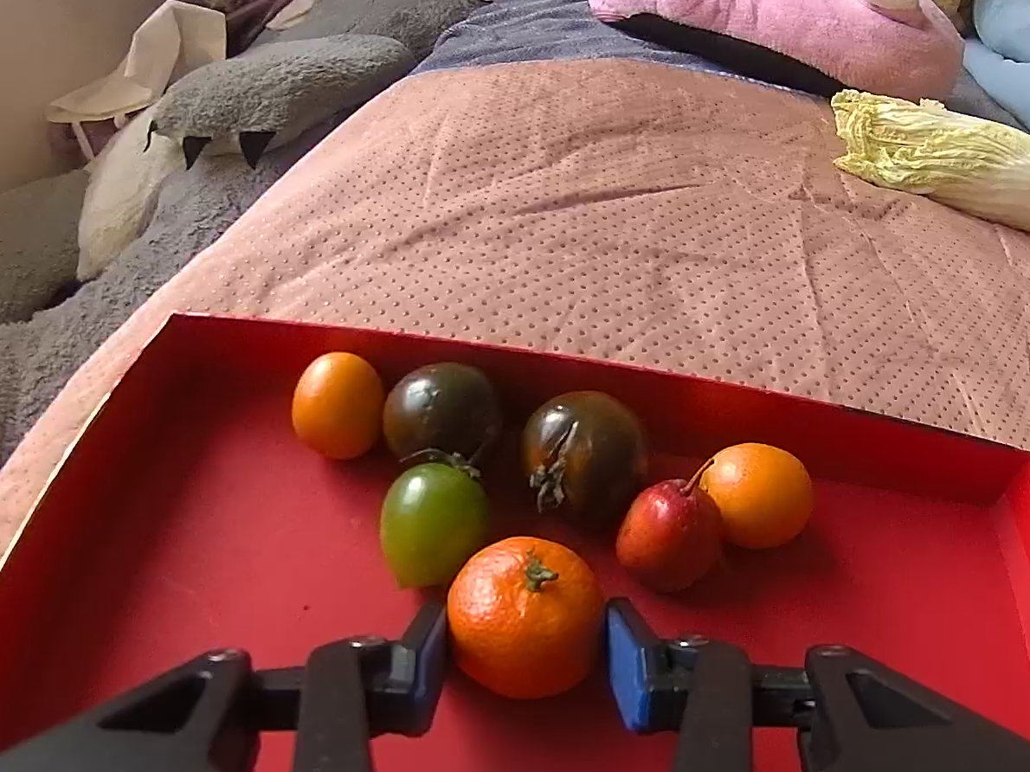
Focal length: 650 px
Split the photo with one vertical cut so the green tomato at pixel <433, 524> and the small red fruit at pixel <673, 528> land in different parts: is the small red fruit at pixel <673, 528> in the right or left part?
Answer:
right
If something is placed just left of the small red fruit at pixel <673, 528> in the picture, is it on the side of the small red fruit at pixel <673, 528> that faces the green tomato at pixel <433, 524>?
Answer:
yes
